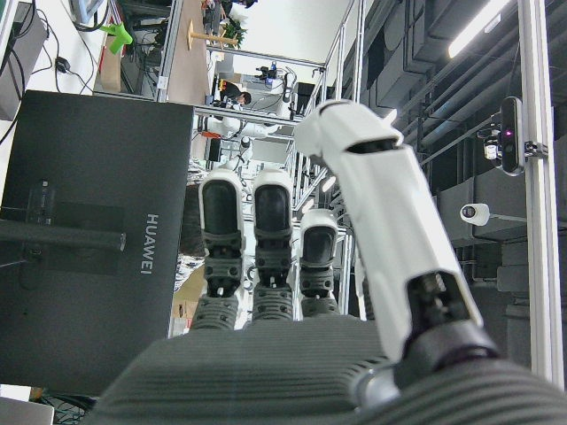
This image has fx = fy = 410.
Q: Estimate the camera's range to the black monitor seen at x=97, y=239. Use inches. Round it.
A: Around 26 in
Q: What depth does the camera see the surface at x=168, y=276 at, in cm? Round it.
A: Around 74 cm
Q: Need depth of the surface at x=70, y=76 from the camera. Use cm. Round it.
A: Around 116 cm
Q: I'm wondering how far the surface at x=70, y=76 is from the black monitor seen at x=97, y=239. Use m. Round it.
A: Around 0.72 m
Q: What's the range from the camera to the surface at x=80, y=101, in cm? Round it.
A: Around 77 cm
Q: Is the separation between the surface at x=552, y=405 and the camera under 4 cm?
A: No
